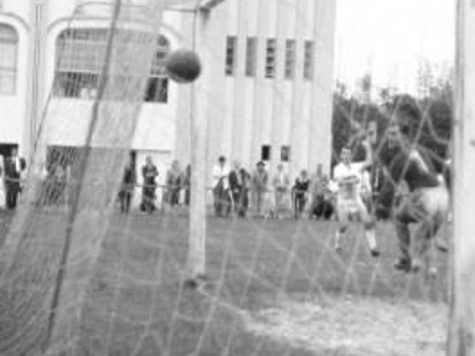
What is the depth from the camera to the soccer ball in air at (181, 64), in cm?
757.4
